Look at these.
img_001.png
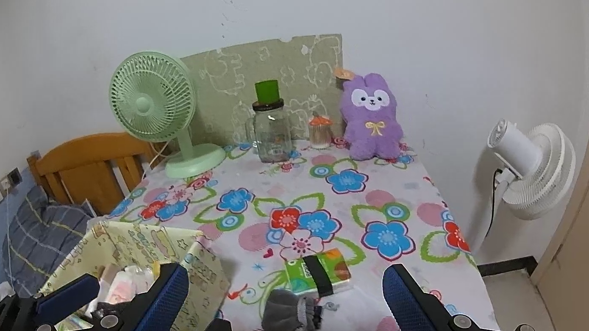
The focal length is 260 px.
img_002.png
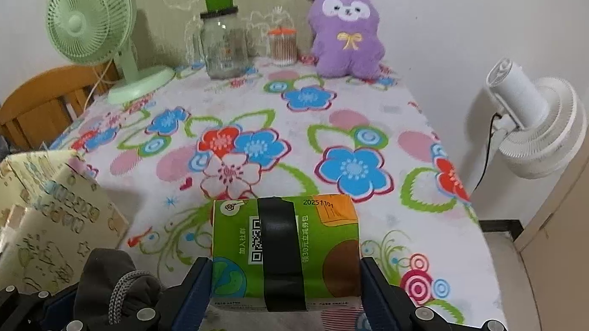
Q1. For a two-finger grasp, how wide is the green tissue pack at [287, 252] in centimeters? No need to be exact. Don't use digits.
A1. seven centimetres

